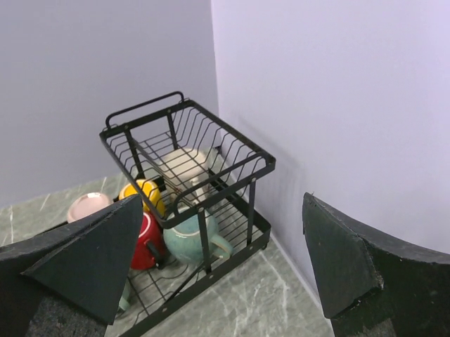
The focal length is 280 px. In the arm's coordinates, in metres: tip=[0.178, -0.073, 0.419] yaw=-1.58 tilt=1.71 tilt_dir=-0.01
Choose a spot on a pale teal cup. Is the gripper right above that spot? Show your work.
Pale teal cup: pixel (181, 239)
Going straight down, the gripper lands: below the image
Error right in the image ≈ -0.101 m
Error up in the image ≈ 0.183 m
Image right, in the arm's axes = (cos(yaw), sin(yaw)) = (cos(-1.58), sin(-1.58)) = (-0.009, -1.000)
Image up, in the arm's axes = (-sin(yaw), cos(yaw)) = (1.000, -0.009)
Move = error right × image right + error up × image up = -0.101 × (-0.009, -1.000) + 0.183 × (1.000, -0.009) = (0.184, 0.099) m
Target = tip + move = (0.178, -0.073) + (0.184, 0.099) = (0.362, 0.026) m
Distance to move = √(0.184² + 0.099²) = 0.209 m
Lined up (within 0.02 m)? 0.209 ≥ 0.02, so no
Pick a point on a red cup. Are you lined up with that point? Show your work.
Red cup: pixel (150, 247)
Going straight down, the gripper lands: below the image
Error right in the image ≈ -0.161 m
Error up in the image ≈ 0.177 m
Image right, in the arm's axes = (cos(yaw), sin(yaw)) = (cos(-1.58), sin(-1.58)) = (-0.009, -1.000)
Image up, in the arm's axes = (-sin(yaw), cos(yaw)) = (1.000, -0.009)
Move = error right × image right + error up × image up = -0.161 × (-0.009, -1.000) + 0.177 × (1.000, -0.009) = (0.178, 0.159) m
Target = tip + move = (0.178, -0.073) + (0.178, 0.159) = (0.356, 0.086) m
Distance to move = √(0.178² + 0.159²) = 0.239 m
Lined up (within 0.02 m)? 0.239 ≥ 0.02, so no
